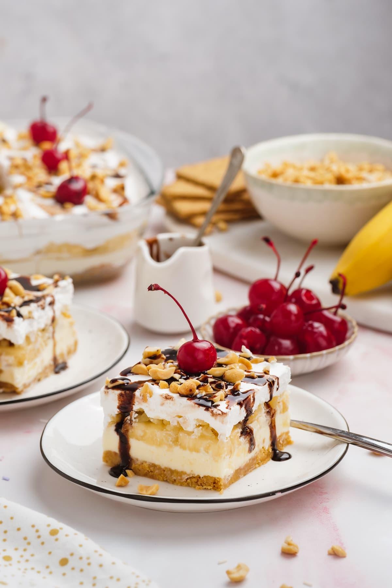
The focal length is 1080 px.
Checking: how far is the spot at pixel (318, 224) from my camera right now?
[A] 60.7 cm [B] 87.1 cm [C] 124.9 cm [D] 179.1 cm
B
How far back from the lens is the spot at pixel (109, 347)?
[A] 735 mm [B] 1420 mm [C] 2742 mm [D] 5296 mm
A
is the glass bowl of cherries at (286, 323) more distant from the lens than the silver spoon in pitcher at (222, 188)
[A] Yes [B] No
B
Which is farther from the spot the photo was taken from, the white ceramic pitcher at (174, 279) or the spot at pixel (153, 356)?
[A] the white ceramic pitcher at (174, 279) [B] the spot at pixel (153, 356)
A
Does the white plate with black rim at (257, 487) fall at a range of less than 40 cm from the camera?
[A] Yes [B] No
B
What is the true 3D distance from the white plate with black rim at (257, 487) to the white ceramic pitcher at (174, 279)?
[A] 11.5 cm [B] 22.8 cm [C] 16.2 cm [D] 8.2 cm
B
